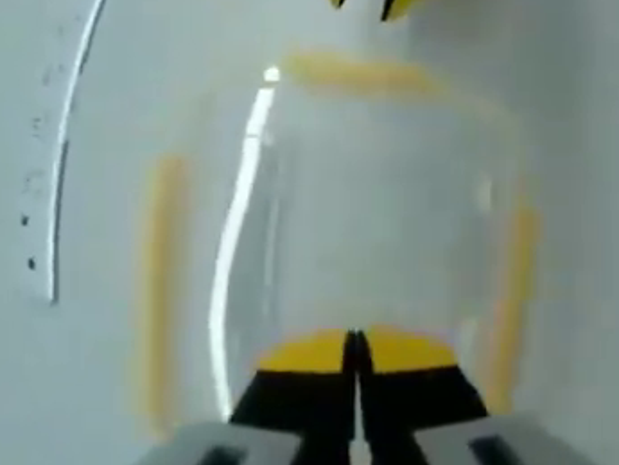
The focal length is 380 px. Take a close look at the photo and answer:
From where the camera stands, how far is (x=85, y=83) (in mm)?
226

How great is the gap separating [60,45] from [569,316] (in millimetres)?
416

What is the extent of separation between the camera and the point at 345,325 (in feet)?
0.678

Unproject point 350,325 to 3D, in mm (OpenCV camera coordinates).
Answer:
(22, 53, 206)

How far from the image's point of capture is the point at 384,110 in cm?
19.9

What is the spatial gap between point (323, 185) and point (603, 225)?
17.6 centimetres

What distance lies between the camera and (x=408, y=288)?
201 millimetres

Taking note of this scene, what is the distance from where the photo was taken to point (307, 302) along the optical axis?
209 millimetres

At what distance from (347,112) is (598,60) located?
0.178 meters

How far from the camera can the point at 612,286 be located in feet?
0.602

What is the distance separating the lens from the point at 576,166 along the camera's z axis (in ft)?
0.605

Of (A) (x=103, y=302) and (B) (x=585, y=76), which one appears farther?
(A) (x=103, y=302)

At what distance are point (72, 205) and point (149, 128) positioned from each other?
0.274ft

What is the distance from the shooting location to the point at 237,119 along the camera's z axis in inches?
8.30

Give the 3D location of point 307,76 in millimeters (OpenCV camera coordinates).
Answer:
(-2, -89, 204)

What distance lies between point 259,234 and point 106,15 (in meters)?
0.205

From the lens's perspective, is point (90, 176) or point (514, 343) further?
point (90, 176)

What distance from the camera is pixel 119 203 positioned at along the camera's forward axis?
0.224 meters

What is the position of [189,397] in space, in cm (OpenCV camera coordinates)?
(-7.9, 11.0, 22.3)

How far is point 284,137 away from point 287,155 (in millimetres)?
11
